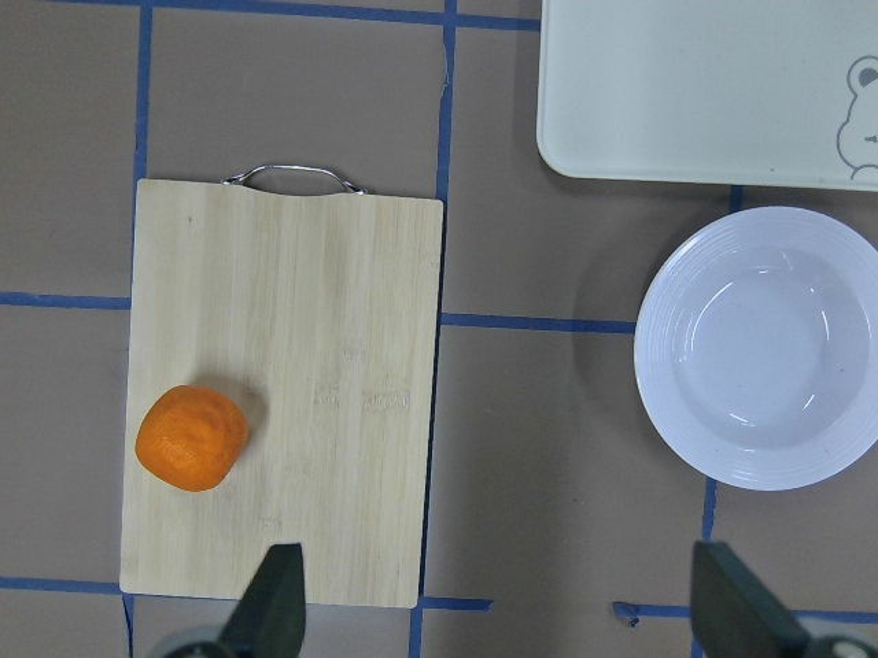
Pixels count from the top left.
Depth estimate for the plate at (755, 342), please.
Roughly 52.3 cm.
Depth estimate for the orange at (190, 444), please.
Roughly 44.3 cm.
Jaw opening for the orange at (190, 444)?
Roughly 6.9 cm.
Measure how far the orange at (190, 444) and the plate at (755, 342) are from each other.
Roughly 44.6 cm.
